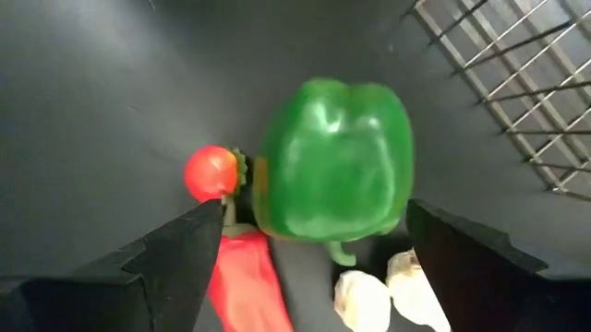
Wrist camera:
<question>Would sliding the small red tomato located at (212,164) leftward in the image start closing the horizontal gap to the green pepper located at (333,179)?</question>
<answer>no</answer>
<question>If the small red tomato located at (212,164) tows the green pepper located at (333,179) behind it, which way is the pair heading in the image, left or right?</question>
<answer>left</answer>
